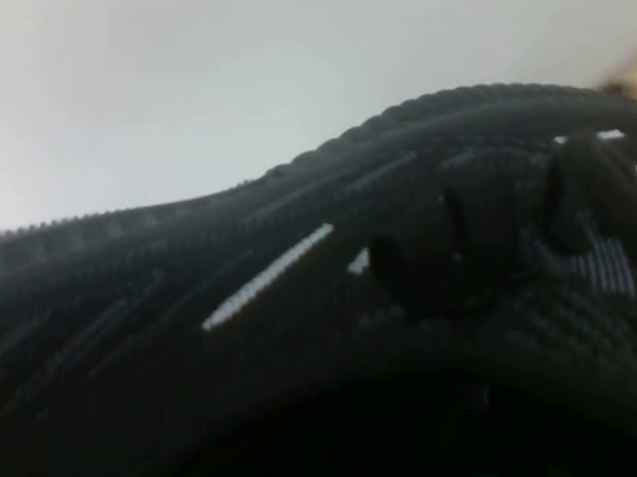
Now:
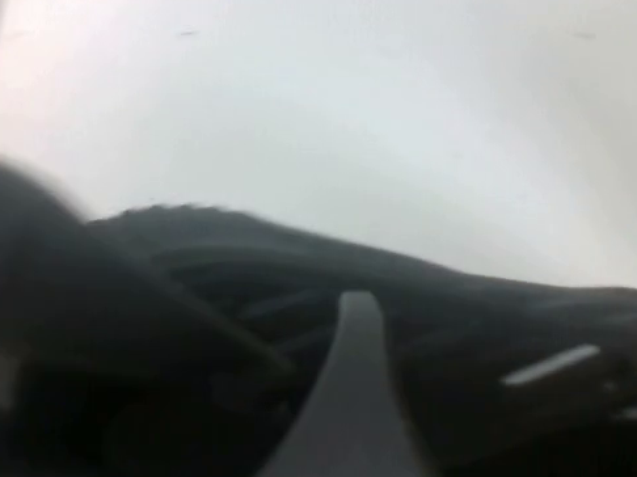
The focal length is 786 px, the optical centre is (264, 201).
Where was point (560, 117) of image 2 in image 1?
[302, 43]
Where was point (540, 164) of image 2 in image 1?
[280, 91]
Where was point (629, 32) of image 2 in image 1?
out of view
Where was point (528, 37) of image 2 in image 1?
out of view
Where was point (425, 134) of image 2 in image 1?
[164, 49]
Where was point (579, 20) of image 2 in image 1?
out of view
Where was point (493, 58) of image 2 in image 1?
out of view
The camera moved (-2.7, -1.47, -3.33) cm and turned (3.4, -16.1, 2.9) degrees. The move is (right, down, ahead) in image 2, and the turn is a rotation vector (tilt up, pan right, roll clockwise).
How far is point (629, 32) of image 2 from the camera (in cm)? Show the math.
In image 1: out of view, so can't triangulate
Depth ≈ 38.2 cm
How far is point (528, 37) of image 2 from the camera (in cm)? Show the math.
In image 1: out of view, so can't triangulate
Depth ≈ 39.5 cm
